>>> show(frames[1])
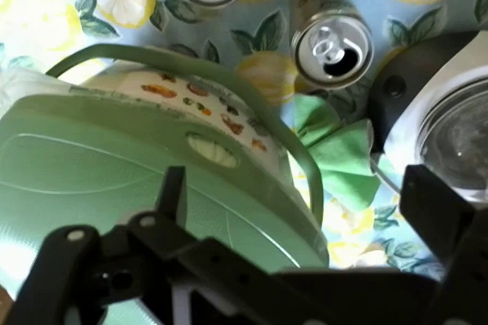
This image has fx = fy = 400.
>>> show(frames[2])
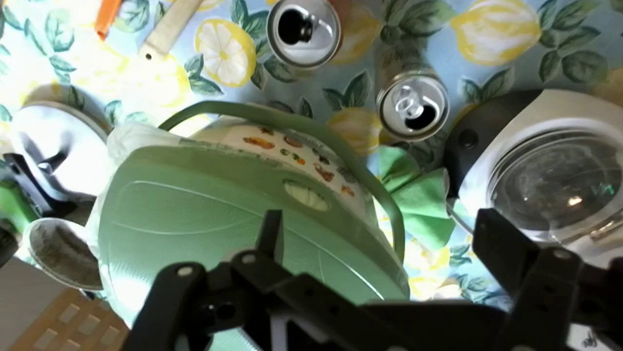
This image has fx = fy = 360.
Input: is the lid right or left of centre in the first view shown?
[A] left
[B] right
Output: B
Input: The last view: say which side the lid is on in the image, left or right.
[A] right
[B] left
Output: A
